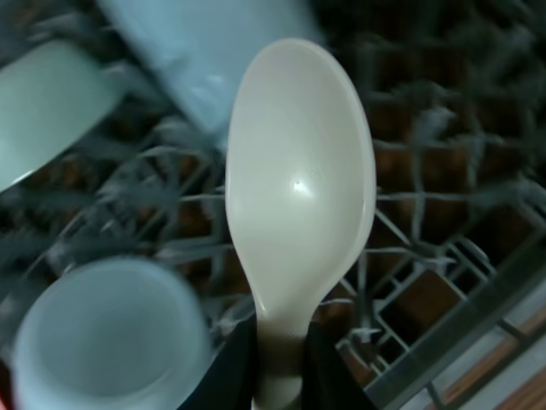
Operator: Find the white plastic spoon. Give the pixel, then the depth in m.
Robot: (299, 194), 0.087 meters
